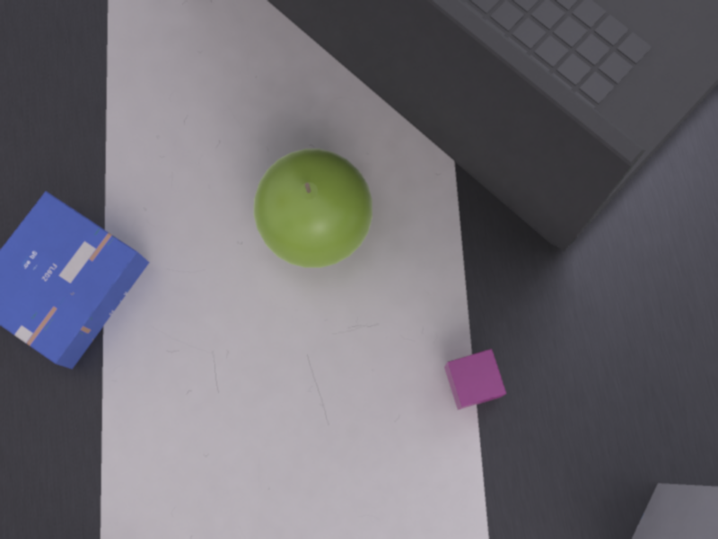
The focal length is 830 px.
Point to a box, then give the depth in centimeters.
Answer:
(63, 280), 49.5 centimeters

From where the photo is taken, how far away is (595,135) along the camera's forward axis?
299 mm

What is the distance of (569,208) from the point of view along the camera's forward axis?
1.356 ft

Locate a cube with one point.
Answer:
(475, 379)

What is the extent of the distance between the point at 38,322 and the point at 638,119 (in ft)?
1.28

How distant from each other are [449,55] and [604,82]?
21.9 cm

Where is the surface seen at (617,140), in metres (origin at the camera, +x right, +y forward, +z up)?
(0.093, 0.297, 0.046)

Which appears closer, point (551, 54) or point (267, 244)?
point (267, 244)

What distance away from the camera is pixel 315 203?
46.4cm

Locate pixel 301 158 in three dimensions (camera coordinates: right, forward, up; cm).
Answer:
(-3.3, 47.6, 6.4)

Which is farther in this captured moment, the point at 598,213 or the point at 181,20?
the point at 181,20

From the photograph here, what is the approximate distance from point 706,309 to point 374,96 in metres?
0.25

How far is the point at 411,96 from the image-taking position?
474 mm

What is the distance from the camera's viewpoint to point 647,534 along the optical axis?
45.9cm

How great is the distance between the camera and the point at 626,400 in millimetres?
499

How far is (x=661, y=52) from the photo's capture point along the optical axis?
53.7 centimetres

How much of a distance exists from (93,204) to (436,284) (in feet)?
0.75

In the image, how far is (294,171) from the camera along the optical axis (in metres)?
0.47

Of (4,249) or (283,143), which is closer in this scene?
(4,249)
